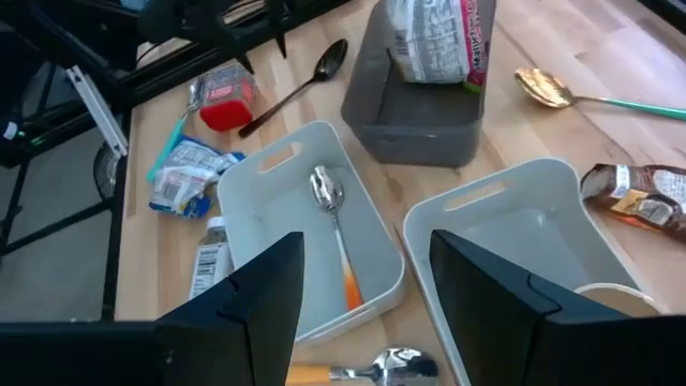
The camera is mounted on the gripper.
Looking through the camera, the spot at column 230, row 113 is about 49.3 cm away.
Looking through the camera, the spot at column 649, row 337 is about 4.0 cm away.
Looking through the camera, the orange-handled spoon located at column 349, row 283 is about 35.2 cm away.
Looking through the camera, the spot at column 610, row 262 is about 25.6 cm away.
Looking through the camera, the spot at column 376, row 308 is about 28.8 cm away.
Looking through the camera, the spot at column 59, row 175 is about 214.0 cm away.
